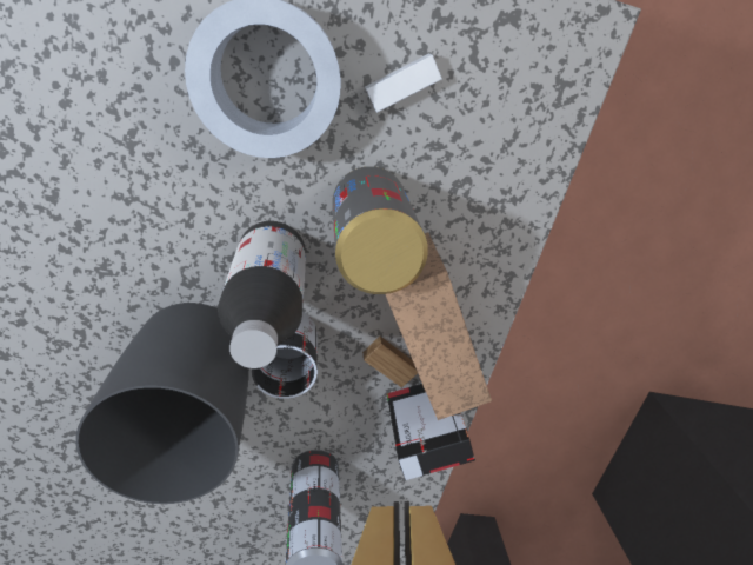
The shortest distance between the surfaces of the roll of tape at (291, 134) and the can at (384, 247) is 1.8 inches.
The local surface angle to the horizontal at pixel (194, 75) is 0°.
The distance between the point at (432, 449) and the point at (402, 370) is 3.5 inches.
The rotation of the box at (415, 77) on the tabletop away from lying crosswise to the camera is 26°.
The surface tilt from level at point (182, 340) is 88°.
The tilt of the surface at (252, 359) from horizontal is 0°.
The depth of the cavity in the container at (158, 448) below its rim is 5.3 inches.
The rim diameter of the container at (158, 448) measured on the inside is 4.5 inches.
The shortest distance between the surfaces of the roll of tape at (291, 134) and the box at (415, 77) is 0.8 inches.
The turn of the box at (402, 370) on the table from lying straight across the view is 43°.
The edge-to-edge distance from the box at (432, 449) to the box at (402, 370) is 0.5 inches.
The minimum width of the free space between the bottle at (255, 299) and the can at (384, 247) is 1.5 inches.
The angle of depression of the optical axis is 63°.
